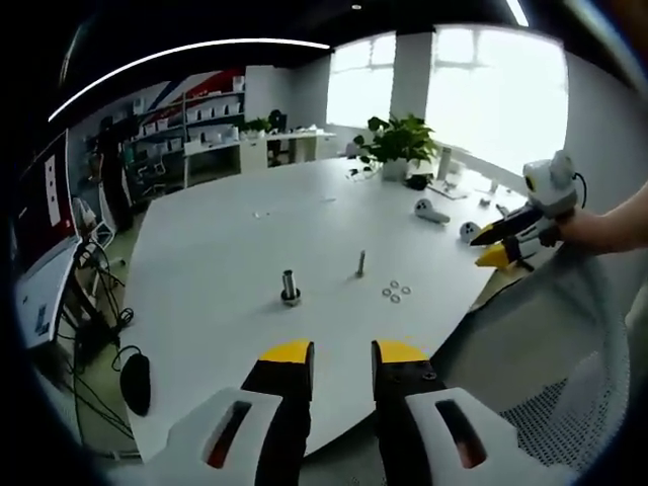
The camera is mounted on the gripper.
If I drew a straight line from the potted plant at pixel 396,144 to pixel 243,291, how long would it be (cm)? Round it.
Answer:
89
Please report how much more distance separates the camera from the potted plant at pixel 396,144 than from the washers at pixel 395,296. Answer in cm. Round it.
Answer:
51
whats closer to the camera pixel 267,376 or the stud at pixel 361,263
Answer:
pixel 267,376
